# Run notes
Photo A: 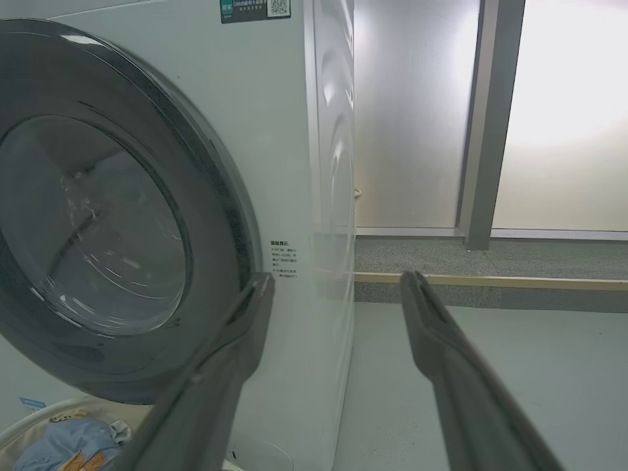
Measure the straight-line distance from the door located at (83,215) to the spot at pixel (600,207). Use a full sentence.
The segment joining the door located at (83,215) and the spot at pixel (600,207) has a length of 1.521 meters.
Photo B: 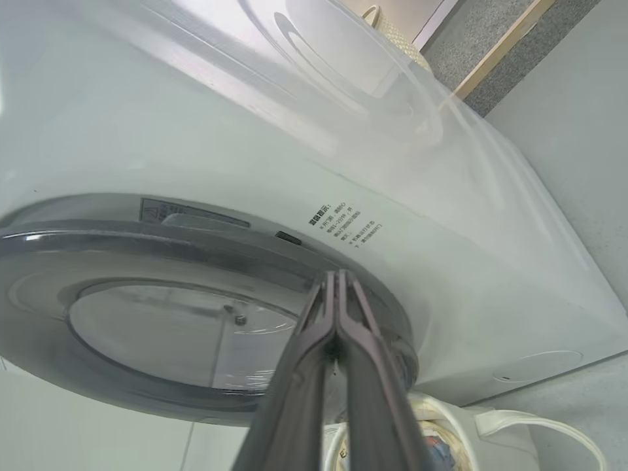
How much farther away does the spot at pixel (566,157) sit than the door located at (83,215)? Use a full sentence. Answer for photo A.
The spot at pixel (566,157) is farther from the camera than the door located at (83,215) by 0.585 meters.
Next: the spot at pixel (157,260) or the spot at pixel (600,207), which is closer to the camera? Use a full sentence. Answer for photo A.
Out of the spot at pixel (157,260) and the spot at pixel (600,207), closest to the camera is the spot at pixel (157,260).
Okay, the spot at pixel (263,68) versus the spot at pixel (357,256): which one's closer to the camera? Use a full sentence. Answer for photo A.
For the spot at pixel (263,68) versus the spot at pixel (357,256), closer to the camera is the spot at pixel (263,68).
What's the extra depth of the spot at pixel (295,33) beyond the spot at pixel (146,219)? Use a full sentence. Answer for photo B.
The distance from the camera to the spot at pixel (295,33) minus the distance to the spot at pixel (146,219) comes out to 0.047 meters.
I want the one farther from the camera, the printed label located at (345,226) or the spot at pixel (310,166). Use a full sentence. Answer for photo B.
Of the printed label located at (345,226) and the spot at pixel (310,166), the more distant from the viewpoint is the printed label located at (345,226).
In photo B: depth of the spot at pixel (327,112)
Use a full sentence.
The spot at pixel (327,112) has a depth from the camera of 0.226 meters.
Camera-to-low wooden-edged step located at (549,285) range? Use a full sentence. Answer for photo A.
The photo places the low wooden-edged step located at (549,285) at a depth of 0.932 meters.
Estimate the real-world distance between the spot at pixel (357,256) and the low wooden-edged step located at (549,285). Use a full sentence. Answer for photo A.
The low wooden-edged step located at (549,285) lies at a distance from the spot at pixel (357,256) of about 0.605 meters.
